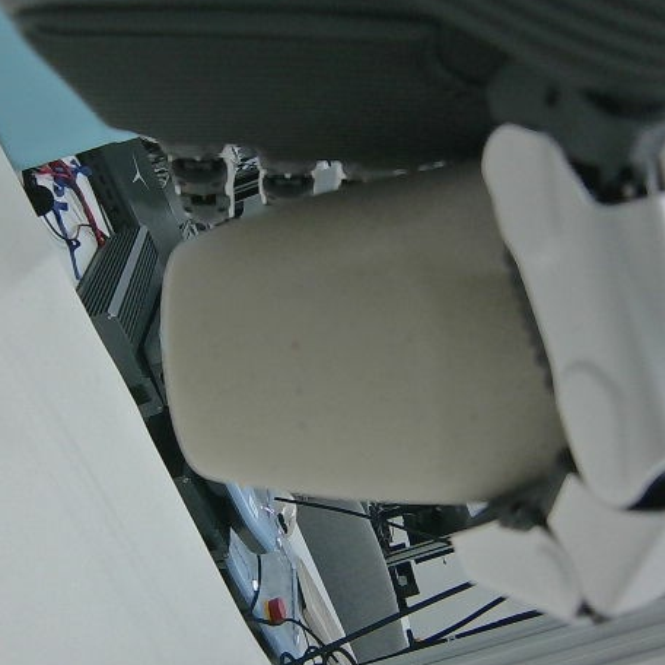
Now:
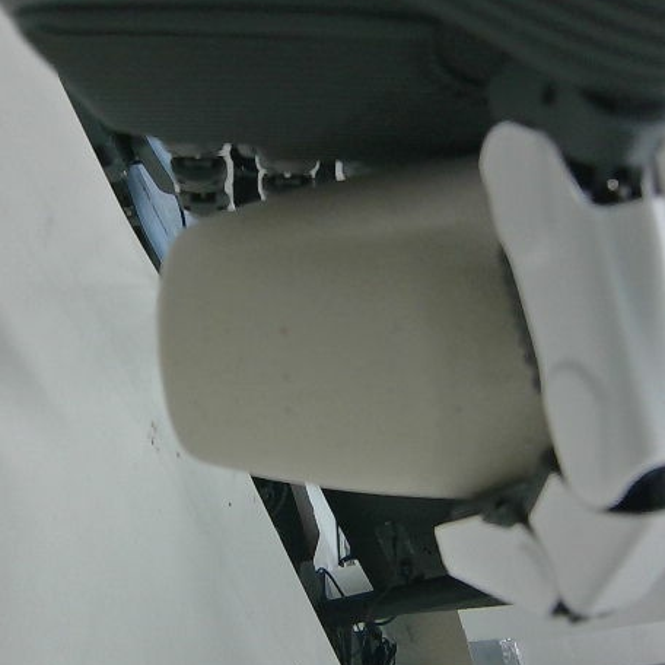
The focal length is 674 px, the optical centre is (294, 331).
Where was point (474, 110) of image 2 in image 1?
on the gripper
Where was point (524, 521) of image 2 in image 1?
on the gripper
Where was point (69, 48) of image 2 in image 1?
on the gripper
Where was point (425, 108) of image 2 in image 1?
on the gripper
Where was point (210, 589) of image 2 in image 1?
out of view
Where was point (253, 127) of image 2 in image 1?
on the gripper
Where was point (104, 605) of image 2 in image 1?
out of view
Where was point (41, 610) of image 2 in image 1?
out of view
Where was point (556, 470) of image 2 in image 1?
on the gripper
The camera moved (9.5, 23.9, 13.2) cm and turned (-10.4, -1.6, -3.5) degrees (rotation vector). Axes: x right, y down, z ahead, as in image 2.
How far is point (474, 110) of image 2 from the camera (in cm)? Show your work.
Match in image 1: it moves with the camera, so can't triangulate
Estimated depth ≈ 9.2 cm
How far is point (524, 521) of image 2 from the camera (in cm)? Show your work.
Match in image 1: it moves with the camera, so can't triangulate
Estimated depth ≈ 9.7 cm
